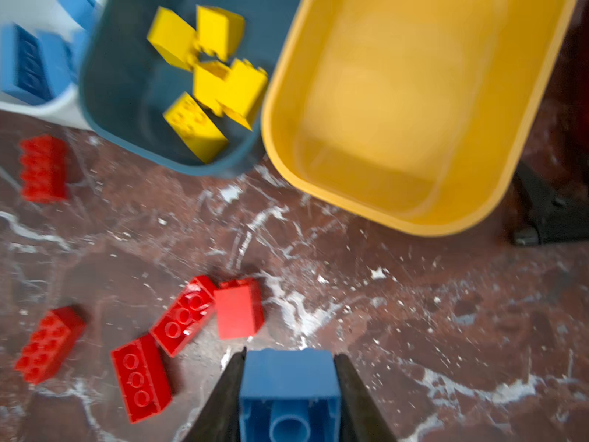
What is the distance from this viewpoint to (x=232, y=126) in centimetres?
24.7

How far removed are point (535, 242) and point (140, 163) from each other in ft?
1.190

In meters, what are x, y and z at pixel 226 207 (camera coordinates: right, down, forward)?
(-0.068, -0.012, 0.246)

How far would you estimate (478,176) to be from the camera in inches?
6.98

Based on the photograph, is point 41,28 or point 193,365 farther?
point 41,28

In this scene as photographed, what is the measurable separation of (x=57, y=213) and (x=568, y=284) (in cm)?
49.3

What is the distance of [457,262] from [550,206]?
0.072 m

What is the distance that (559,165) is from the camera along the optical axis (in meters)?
0.212

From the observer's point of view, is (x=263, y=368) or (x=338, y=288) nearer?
(x=263, y=368)

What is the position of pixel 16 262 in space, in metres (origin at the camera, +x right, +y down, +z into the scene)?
(-0.317, 0.044, 0.272)

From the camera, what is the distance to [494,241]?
0.704 ft

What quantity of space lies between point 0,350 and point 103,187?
0.209 m

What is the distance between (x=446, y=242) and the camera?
21.9 centimetres

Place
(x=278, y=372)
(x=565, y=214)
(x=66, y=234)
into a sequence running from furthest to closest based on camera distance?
(x=66, y=234)
(x=565, y=214)
(x=278, y=372)

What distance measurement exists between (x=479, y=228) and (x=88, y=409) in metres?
0.410

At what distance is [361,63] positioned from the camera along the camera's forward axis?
235mm

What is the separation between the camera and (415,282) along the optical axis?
22.0 cm

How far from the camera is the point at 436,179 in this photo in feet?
0.720

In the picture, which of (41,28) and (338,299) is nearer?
(338,299)

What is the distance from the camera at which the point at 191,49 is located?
0.800 ft

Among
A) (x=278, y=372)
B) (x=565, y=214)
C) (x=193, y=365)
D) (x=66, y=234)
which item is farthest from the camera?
(x=66, y=234)

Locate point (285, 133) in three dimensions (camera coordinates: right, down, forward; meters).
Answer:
(-0.008, -0.067, 0.205)

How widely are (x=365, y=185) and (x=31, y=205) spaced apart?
370 millimetres
